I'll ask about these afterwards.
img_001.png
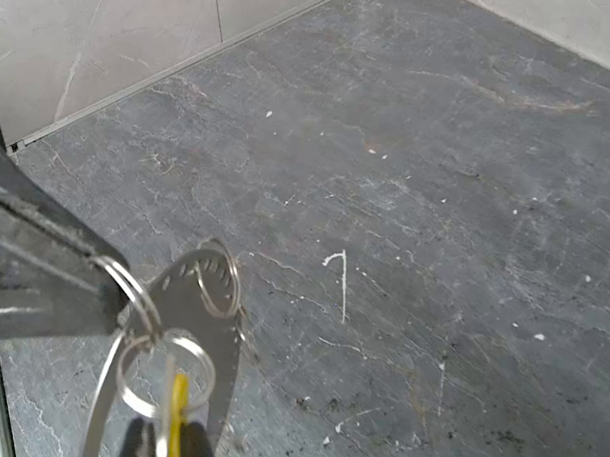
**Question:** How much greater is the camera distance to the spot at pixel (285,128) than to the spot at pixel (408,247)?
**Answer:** 8.9 cm

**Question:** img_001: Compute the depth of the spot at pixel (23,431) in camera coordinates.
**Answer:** 37.7 cm

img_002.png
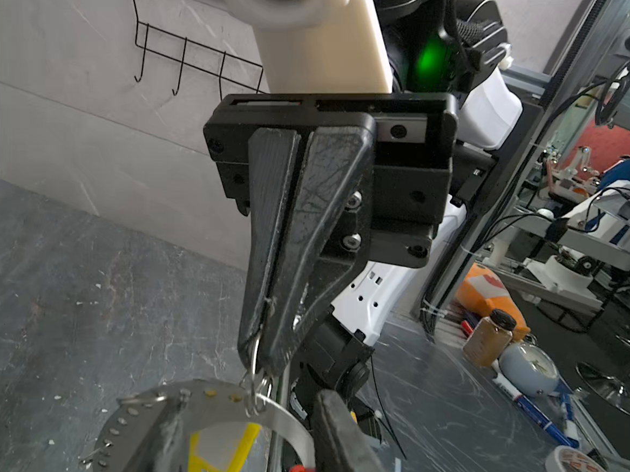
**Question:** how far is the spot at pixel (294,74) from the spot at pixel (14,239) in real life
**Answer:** 66.1 cm

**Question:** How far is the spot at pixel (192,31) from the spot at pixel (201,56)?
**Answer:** 4.3 cm

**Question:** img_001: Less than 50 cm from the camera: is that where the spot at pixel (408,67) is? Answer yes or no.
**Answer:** no

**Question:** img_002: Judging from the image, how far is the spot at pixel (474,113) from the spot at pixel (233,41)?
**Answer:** 45.2 cm

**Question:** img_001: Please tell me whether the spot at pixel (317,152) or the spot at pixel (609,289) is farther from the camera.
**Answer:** the spot at pixel (317,152)

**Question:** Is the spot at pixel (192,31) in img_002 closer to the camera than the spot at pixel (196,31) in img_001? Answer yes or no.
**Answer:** yes

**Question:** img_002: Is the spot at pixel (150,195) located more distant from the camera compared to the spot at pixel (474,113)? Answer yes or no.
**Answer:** yes

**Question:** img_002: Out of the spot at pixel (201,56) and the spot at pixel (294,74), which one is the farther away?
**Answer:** the spot at pixel (201,56)

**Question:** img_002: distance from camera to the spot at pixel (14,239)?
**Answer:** 55.3 cm

